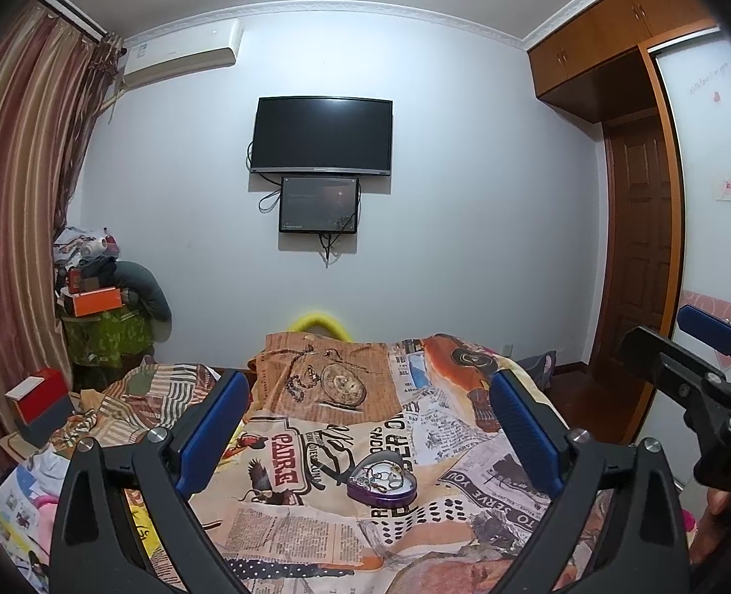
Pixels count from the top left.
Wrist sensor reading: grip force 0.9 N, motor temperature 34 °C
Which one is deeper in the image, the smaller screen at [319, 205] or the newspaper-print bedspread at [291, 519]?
the smaller screen

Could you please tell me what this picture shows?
It shows a bedroom with a patterned bedspread, a purple heart-shaped box lying on it, and dark screens mounted on the wall behind.

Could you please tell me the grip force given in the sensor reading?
The grip force is 0.9 N.

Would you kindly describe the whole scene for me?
Black gripper arms with blue pads frame a bed covered in a newspaper-style print, with a purple heart-shaped container near the middle. Dark screens hang on the pale wall, with an air conditioner at the upper left. Striped curtains and a pile of belongings are on the left, and a brown wooden door is on the right.

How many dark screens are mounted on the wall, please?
There are two screens on the wall.

